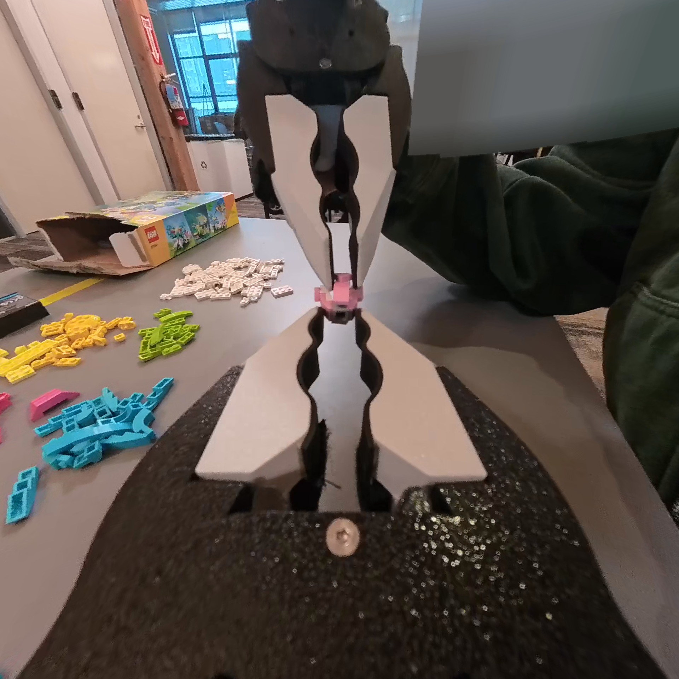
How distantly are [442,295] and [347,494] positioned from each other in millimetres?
266

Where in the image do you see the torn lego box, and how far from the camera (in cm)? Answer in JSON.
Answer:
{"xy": [147, 231], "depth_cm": 41.4}

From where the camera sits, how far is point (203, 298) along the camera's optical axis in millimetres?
350

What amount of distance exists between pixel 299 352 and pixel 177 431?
0.04m

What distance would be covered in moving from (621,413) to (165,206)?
0.65 m

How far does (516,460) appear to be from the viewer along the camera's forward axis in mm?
67

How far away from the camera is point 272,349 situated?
0.337 ft

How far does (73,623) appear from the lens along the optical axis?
0.142 ft

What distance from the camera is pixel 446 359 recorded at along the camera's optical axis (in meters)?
0.26

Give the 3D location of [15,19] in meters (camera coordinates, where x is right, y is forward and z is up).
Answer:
(-2.934, 2.578, 2.895)

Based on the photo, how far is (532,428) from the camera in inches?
7.69

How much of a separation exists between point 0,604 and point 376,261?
446 millimetres

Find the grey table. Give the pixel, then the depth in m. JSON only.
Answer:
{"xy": [235, 341], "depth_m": 0.282}

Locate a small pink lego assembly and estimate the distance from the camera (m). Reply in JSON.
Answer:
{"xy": [338, 299], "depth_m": 0.141}

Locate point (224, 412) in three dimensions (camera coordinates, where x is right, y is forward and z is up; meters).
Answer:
(-0.031, 0.078, -0.020)

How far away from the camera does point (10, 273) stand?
0.43 metres

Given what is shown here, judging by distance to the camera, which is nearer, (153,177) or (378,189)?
(378,189)

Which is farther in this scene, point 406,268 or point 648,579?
point 406,268

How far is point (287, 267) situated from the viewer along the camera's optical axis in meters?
0.43

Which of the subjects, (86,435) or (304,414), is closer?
(304,414)
